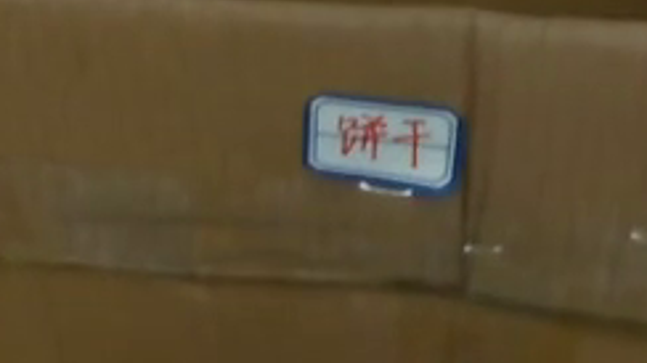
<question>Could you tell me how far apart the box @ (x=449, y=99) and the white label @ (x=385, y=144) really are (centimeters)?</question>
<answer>It's about 2.1 cm.</answer>
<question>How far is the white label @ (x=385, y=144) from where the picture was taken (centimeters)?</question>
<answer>That's 38.9 cm.</answer>
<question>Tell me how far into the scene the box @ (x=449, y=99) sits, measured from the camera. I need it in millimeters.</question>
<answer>The camera is 377 mm from the box @ (x=449, y=99).</answer>
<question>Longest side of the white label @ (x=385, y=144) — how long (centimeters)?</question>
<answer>It's about 3.6 cm long.</answer>
